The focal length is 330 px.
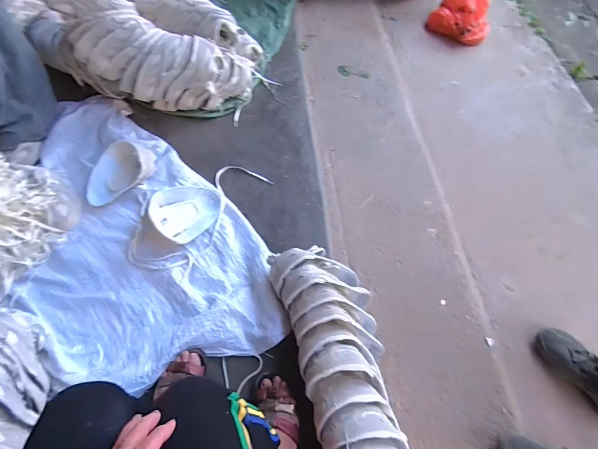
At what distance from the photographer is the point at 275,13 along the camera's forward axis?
1461 mm

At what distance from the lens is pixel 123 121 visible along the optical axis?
111.0 cm

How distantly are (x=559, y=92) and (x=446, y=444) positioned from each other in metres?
1.366

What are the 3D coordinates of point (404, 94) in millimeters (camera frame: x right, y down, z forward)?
(412, -514, 1302)

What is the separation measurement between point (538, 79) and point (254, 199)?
125.3 cm

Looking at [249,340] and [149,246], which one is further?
[149,246]

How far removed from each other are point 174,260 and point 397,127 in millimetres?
891

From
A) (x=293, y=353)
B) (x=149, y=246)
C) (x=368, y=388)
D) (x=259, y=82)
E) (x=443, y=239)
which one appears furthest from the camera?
(x=259, y=82)

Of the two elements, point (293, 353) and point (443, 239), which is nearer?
point (293, 353)

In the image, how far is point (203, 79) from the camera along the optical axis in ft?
3.379

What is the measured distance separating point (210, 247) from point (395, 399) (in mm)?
612

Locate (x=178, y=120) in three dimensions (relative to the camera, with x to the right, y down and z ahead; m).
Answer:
(-0.449, -0.384, 1.189)

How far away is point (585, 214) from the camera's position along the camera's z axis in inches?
41.21

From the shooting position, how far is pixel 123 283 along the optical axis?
88.6 centimetres

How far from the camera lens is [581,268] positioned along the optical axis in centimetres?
101.0

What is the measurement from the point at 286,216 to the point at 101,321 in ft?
1.878

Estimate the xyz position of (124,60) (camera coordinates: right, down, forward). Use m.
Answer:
(-0.542, -0.509, 0.982)

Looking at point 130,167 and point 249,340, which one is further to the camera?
point 130,167

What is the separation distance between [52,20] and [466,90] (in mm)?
1662

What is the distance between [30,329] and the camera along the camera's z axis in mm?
758

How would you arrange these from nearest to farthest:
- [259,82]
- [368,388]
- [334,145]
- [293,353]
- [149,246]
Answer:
[368,388]
[293,353]
[149,246]
[334,145]
[259,82]

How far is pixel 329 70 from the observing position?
1335 mm

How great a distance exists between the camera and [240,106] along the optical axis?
3.937 ft
